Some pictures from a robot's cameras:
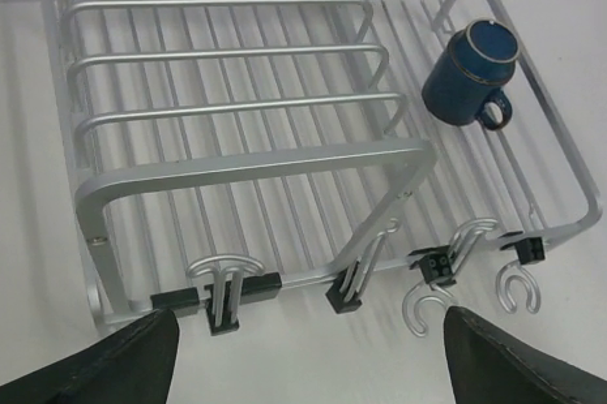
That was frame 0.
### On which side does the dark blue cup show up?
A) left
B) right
B

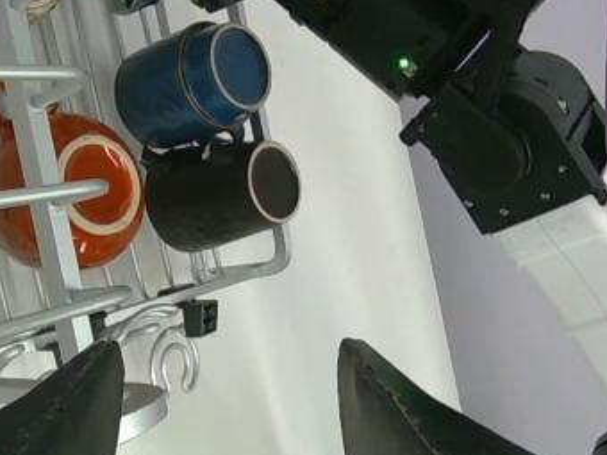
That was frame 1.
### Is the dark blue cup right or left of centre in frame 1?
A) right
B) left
B

